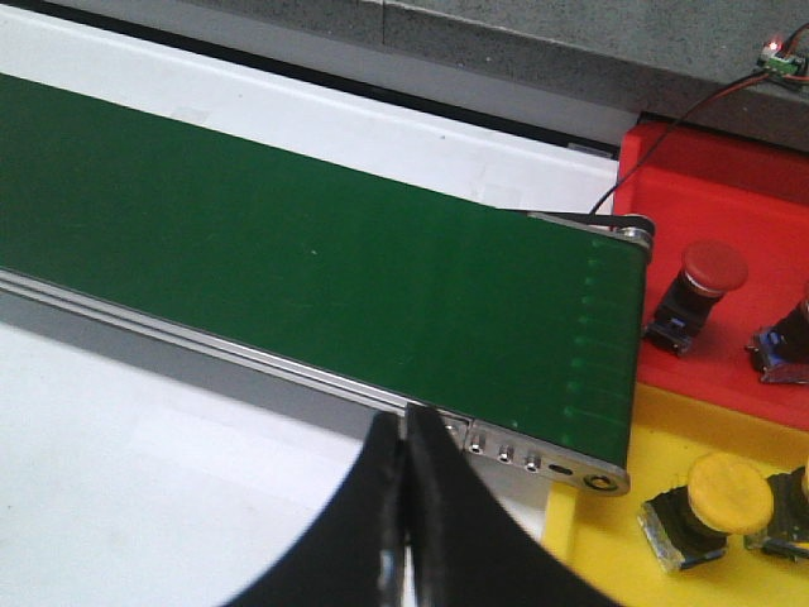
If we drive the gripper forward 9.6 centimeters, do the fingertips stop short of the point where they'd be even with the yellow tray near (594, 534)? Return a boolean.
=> True
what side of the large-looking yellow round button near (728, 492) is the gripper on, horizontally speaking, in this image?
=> left
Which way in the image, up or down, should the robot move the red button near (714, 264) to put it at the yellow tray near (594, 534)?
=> down
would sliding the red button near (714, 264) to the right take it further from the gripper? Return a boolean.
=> True
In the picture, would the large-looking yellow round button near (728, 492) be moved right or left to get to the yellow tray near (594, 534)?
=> left
